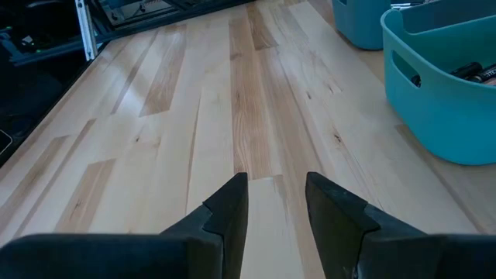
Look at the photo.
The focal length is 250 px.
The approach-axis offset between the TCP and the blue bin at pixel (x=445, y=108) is 0.063 m.
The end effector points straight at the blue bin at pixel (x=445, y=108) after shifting 0.114 m right and 0.019 m up.
